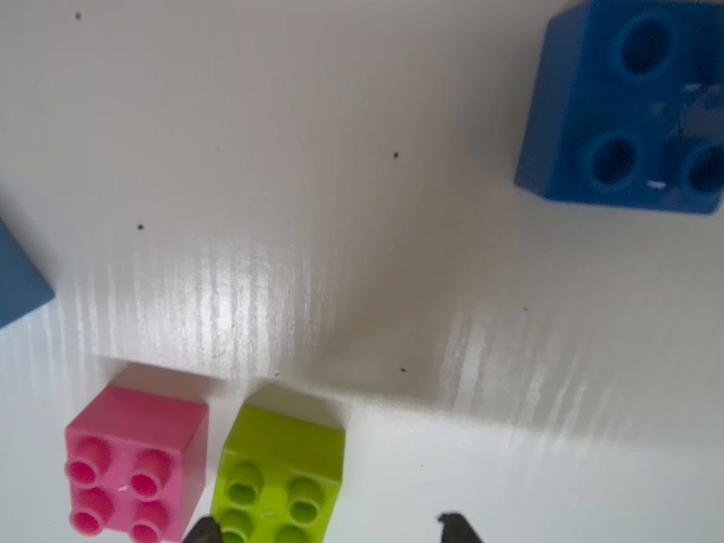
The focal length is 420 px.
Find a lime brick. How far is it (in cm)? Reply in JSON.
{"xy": [280, 489], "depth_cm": 11.3}
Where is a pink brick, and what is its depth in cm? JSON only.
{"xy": [136, 463], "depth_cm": 11.4}
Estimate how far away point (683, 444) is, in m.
0.121
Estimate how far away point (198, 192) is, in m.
0.106
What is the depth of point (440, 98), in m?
0.096
